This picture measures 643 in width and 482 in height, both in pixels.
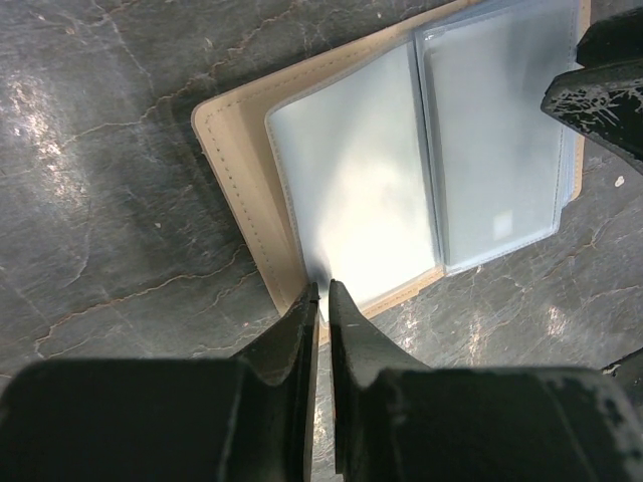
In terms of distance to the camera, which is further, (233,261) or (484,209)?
(484,209)

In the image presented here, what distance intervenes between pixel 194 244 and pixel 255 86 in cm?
5.3

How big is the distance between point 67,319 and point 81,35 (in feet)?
0.268

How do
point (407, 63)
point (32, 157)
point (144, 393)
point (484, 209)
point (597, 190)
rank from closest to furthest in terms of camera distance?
1. point (144, 393)
2. point (32, 157)
3. point (407, 63)
4. point (484, 209)
5. point (597, 190)

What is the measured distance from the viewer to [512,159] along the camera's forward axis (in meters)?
0.155

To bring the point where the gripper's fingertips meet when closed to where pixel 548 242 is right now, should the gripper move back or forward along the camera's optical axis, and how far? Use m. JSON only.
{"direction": "forward", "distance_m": 0.056}

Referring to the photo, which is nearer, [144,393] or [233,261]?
[144,393]

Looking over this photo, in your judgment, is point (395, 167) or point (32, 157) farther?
point (395, 167)

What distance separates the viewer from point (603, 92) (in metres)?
0.112

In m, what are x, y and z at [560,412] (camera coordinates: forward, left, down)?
(0.031, -0.018, 0.014)

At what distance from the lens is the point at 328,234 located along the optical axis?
0.142m

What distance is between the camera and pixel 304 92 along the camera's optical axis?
0.395 feet

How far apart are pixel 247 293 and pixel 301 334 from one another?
0.054 m

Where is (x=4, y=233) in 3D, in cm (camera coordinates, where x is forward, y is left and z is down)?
(10.6, 8.8, -0.2)

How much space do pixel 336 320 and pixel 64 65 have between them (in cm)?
9.5

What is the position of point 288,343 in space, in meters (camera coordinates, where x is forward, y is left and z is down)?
(0.088, 0.009, 0.023)

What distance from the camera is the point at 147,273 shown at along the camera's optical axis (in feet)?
0.412

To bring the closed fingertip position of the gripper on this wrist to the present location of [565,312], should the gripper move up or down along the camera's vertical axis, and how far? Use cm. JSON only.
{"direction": "down", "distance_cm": 2.3}

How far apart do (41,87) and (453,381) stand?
11.6cm

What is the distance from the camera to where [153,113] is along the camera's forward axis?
110mm

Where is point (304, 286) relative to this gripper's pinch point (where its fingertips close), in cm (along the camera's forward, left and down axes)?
(0.0, 0.7, -0.3)

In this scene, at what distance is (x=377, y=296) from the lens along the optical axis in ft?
0.536

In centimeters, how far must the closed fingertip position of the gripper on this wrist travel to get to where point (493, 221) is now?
8.0

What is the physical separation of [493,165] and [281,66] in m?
0.089

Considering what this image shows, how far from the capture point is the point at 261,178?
0.127 metres

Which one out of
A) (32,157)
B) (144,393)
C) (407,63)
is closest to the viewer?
(144,393)

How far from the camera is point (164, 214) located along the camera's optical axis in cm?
12.1
